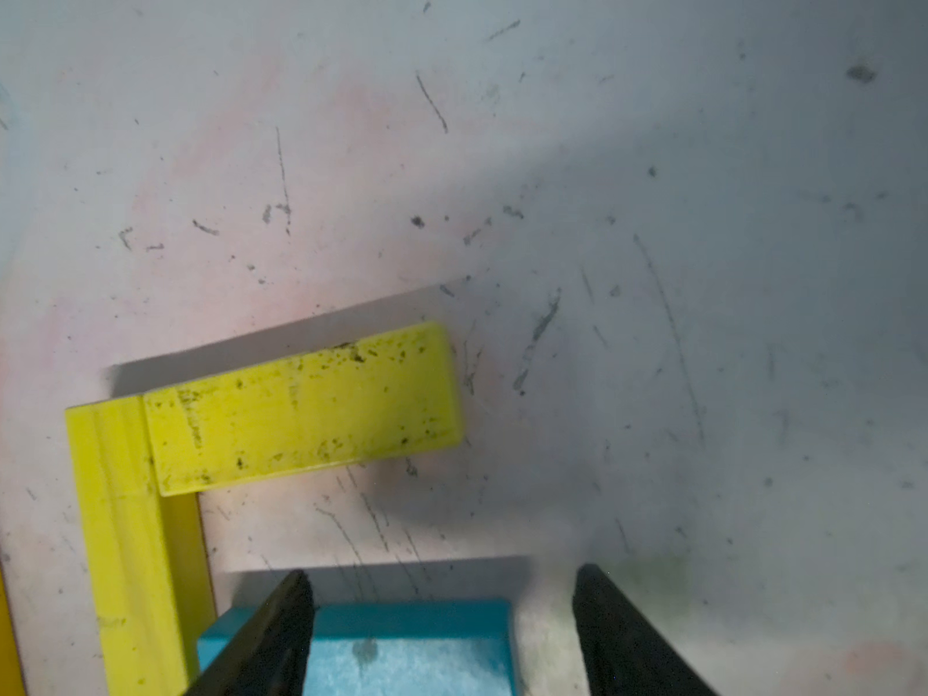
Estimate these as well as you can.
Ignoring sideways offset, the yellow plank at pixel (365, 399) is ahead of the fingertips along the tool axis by 2.6 cm.
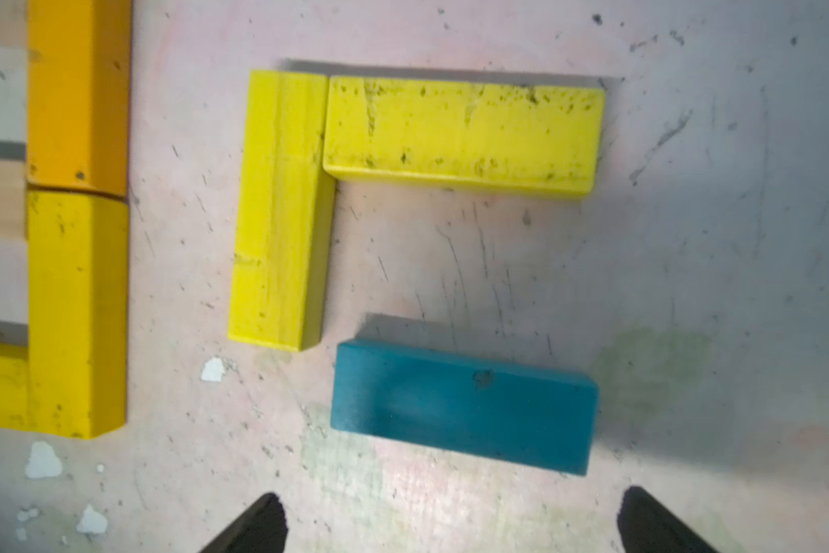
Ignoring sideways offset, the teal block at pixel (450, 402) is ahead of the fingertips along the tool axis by 3.0 cm.
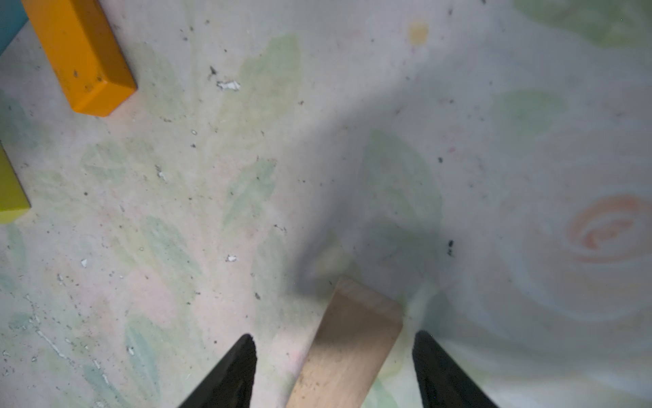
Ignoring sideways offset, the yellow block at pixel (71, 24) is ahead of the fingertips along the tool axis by 6.7 cm.
